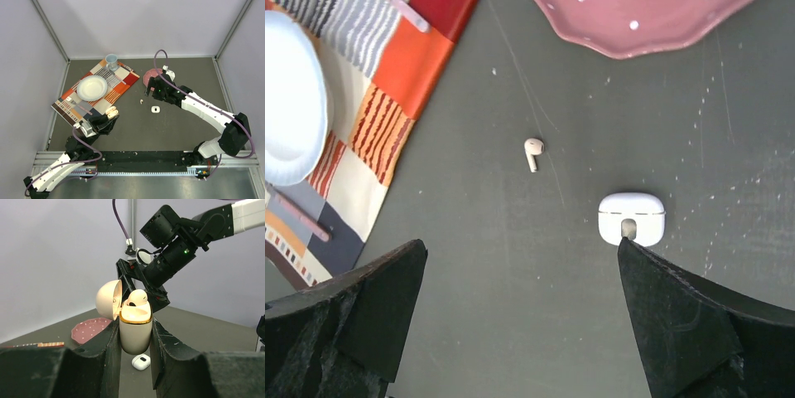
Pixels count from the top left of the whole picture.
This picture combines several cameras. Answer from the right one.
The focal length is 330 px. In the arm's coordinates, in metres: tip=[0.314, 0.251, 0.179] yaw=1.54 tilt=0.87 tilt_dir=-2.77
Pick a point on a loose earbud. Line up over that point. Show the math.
Loose earbud: pixel (533, 153)
Where the gripper would land: (598, 209)
Gap right in the picture ≈ -0.061 m
Gap up in the picture ≈ 0.051 m
Picture right, in the arm's axes = (cos(yaw), sin(yaw)) = (cos(1.54), sin(1.54)) = (0.031, 1.000)
Picture up, in the arm's axes = (-sin(yaw), cos(yaw)) = (-1.000, 0.031)
Move = gap right · picture right + gap up · picture up = -0.061 · (0.031, 1.000) + 0.051 · (-1.000, 0.031) = (-0.053, -0.059) m
Goal = tip + move = (0.314, 0.251) + (-0.053, -0.059) = (0.261, 0.192) m
Distance to move = √((-0.053)² + (-0.059)²) = 0.079 m
Lined up before moving (within 0.02 m)? 0.079 ≥ 0.02, so no
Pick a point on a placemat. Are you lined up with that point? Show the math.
Placemat: pixel (389, 91)
Where the gripper would land: (598, 209)
Gap right in the picture ≈ -0.238 m
Gap up in the picture ≈ 0.125 m
Picture right, in the arm's axes = (cos(yaw), sin(yaw)) = (cos(1.54), sin(1.54)) = (0.031, 1.000)
Picture up, in the arm's axes = (-sin(yaw), cos(yaw)) = (-1.000, 0.031)
Move = gap right · picture right + gap up · picture up = -0.238 · (0.031, 1.000) + 0.125 · (-1.000, 0.031) = (-0.132, -0.234) m
Goal = tip + move = (0.314, 0.251) + (-0.132, -0.234) = (0.182, 0.017) m
Distance to move = √((-0.132)² + (-0.234)²) = 0.269 m
Lined up (within 0.02 m)? 0.269 ≥ 0.02, so no
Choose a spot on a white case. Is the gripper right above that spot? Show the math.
White case: pixel (631, 214)
Where the gripper would land: (598, 209)
Gap right in the picture ≈ 0.031 m
Gap up in the picture ≈ 0.000 m
Picture right, in the arm's axes = (cos(yaw), sin(yaw)) = (cos(1.54), sin(1.54)) = (0.031, 1.000)
Picture up, in the arm's axes = (-sin(yaw), cos(yaw)) = (-1.000, 0.031)
Move = gap right · picture right + gap up · picture up = 0.031 · (0.031, 1.000) + 0.000 · (-1.000, 0.031) = (0.001, 0.031) m
Goal = tip + move = (0.314, 0.251) + (0.001, 0.031) = (0.315, 0.282) m
Distance to move = √(0.001² + 0.031²) = 0.031 m
Lined up (within 0.02 m)? 0.031 ≥ 0.02, so no
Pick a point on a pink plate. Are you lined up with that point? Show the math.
Pink plate: pixel (637, 25)
Where the gripper would land: (598, 209)
Gap right in the picture ≈ 0.031 m
Gap up in the picture ≈ 0.151 m
Picture right, in the arm's axes = (cos(yaw), sin(yaw)) = (cos(1.54), sin(1.54)) = (0.031, 1.000)
Picture up, in the arm's axes = (-sin(yaw), cos(yaw)) = (-1.000, 0.031)
Move = gap right · picture right + gap up · picture up = 0.031 · (0.031, 1.000) + 0.151 · (-1.000, 0.031) = (-0.150, 0.036) m
Goal = tip + move = (0.314, 0.251) + (-0.150, 0.036) = (0.164, 0.287) m
Distance to move = √((-0.150)² + 0.036²) = 0.154 m
Lined up (within 0.02 m)? 0.154 ≥ 0.02, so no
